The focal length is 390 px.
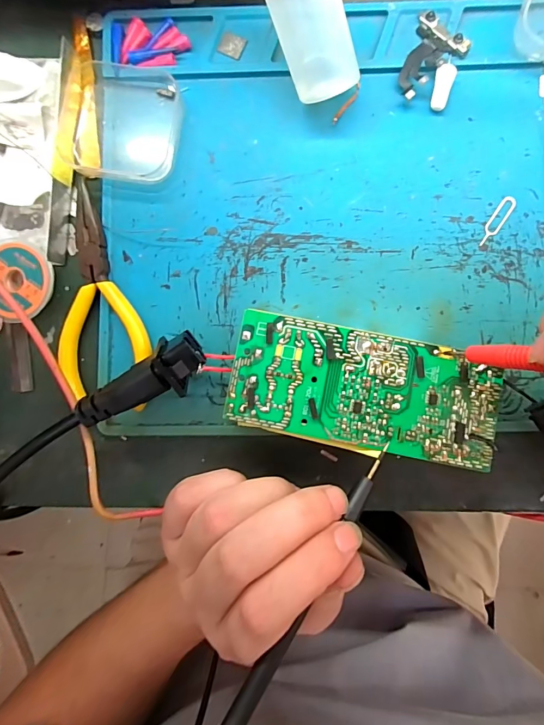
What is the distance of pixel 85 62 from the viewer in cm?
21.8

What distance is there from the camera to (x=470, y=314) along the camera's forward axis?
203 mm

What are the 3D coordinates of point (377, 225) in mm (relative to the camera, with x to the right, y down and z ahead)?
(61, -80, 206)

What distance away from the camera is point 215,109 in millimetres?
210

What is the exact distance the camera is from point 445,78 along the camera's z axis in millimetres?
186

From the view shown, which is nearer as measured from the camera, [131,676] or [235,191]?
[235,191]

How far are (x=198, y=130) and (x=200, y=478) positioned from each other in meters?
0.188

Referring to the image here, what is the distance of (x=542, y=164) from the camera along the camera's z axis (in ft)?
0.625

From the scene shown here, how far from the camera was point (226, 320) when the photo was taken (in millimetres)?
222

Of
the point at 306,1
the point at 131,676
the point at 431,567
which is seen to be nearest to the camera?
the point at 306,1

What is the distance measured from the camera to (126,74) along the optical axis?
0.211 meters

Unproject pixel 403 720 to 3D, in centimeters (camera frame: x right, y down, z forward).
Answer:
(7.9, 20.0, 25.0)

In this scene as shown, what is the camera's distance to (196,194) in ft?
0.715

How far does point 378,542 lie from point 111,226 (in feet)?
1.347

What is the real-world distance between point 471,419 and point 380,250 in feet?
0.331

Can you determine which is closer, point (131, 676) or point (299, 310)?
point (299, 310)

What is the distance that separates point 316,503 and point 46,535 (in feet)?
3.702

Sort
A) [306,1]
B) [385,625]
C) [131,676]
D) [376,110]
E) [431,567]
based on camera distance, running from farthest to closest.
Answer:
[431,567] → [385,625] → [131,676] → [376,110] → [306,1]

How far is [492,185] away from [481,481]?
0.167 meters

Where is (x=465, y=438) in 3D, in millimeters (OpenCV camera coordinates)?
(96, 36, 188)

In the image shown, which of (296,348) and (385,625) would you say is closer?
(296,348)

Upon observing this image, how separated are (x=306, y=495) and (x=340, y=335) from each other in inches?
2.95

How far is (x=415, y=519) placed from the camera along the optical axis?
1.467ft
